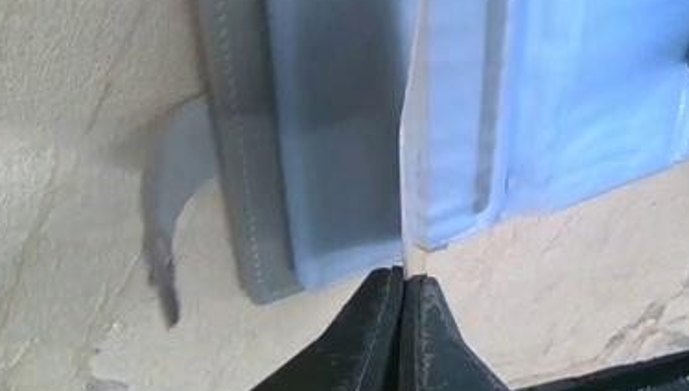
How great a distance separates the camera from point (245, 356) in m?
0.23

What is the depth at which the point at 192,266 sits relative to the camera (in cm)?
20.5

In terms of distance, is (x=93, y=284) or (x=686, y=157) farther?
(x=686, y=157)

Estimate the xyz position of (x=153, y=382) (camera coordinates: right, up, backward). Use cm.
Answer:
(-5.0, -4.9, -22.1)

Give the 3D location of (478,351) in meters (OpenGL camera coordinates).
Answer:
(0.046, -0.053, -0.270)

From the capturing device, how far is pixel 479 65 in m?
0.20

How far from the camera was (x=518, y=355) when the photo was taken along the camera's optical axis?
11.09 inches

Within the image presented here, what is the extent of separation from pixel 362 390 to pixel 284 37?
0.10 m

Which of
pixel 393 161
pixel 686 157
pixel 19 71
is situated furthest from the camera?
pixel 686 157

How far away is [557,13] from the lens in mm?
201

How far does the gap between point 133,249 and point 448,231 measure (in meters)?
0.09

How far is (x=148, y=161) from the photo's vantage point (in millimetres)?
184

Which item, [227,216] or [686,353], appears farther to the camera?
[686,353]

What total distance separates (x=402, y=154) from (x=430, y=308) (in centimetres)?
9.5

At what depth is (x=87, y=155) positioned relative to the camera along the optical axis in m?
0.18

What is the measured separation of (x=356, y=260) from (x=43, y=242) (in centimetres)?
8.0

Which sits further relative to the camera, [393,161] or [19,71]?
[393,161]

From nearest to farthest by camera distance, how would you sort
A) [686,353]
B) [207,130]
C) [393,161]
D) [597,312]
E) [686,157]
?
[207,130]
[393,161]
[686,157]
[597,312]
[686,353]

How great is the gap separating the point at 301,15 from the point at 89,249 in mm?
73

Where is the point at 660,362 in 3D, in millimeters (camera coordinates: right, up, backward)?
(137, -72, -331)

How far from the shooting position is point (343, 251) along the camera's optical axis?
0.22m

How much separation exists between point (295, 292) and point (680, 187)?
14.1 cm

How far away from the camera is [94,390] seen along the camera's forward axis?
215 millimetres
